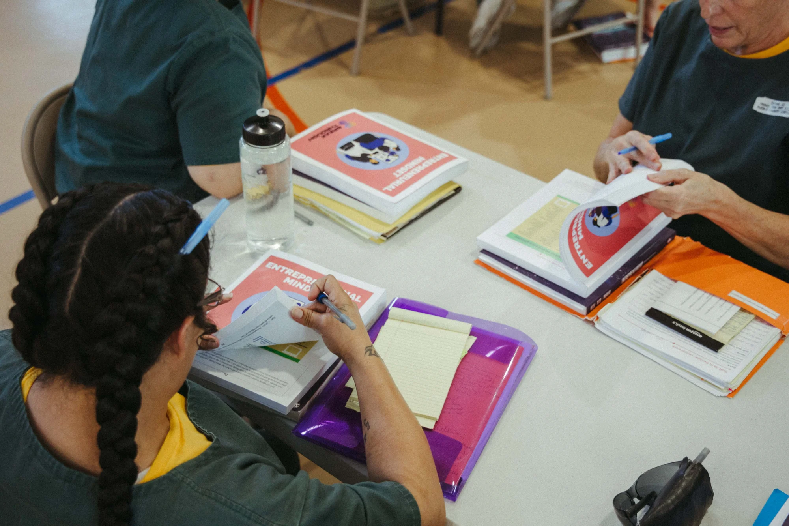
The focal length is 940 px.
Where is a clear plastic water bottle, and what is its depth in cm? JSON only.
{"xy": [266, 182], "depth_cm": 147.5}
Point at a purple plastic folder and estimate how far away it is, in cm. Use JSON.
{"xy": [458, 409], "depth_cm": 127.8}
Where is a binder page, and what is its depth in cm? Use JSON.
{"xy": [678, 344], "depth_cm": 138.4}
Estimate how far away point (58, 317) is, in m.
1.01
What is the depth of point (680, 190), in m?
1.48
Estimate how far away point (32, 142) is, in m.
1.73
